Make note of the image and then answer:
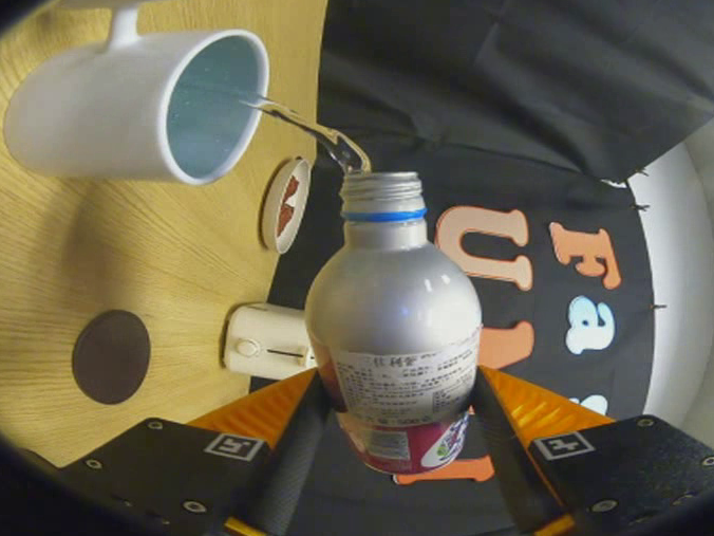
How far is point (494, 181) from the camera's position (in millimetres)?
981

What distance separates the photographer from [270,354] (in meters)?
0.48

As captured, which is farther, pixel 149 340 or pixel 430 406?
pixel 149 340

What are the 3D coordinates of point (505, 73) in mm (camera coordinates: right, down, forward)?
(354, -549, 664)

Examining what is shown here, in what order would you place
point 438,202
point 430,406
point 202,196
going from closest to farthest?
point 430,406, point 202,196, point 438,202

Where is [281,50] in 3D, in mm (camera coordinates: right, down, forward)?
(-101, -300, 335)

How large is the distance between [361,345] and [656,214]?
1980 mm

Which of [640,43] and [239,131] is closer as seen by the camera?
[239,131]

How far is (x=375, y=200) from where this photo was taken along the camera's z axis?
102 mm

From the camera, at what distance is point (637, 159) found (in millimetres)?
822

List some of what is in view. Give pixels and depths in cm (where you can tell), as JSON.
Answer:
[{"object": "white cup", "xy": [128, 109], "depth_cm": 6.7}, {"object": "thin stream", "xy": [307, 129]}, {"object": "dark round coaster", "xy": [112, 357], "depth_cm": 19.9}, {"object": "silver bottle", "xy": [392, 320], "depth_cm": 10.0}, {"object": "wooden table", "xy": [12, 269]}]

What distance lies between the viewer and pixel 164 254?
26.7cm

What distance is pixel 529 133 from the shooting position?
0.86 meters

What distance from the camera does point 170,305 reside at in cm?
30.1

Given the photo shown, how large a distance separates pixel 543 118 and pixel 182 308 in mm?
996

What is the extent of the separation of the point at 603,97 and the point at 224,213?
0.96 metres

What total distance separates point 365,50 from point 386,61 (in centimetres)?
6.2

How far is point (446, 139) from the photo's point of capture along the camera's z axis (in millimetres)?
957
